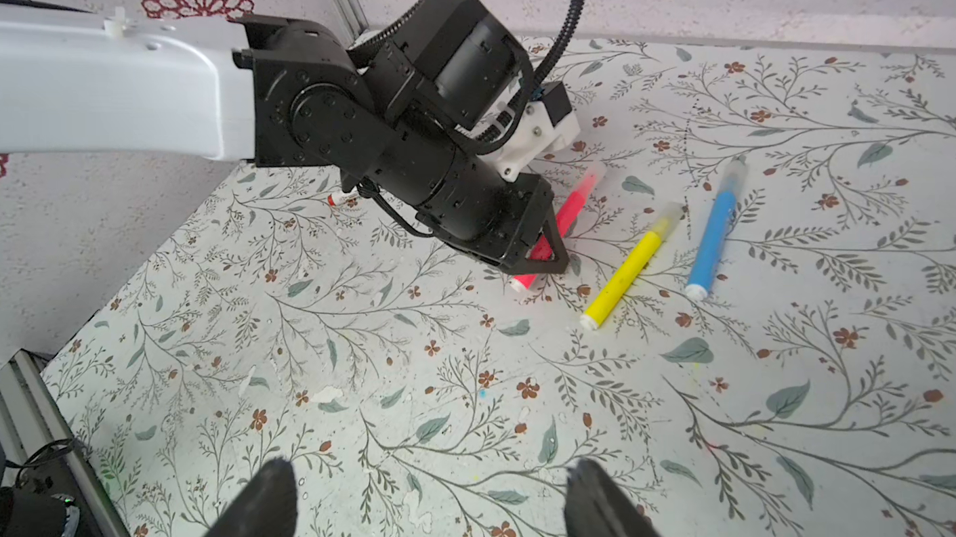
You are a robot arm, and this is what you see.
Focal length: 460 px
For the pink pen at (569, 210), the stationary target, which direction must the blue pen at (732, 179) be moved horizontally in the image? Left
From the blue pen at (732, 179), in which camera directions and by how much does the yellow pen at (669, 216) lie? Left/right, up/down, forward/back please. Left 0.057 metres / down 0.030 metres / back 0.002 metres
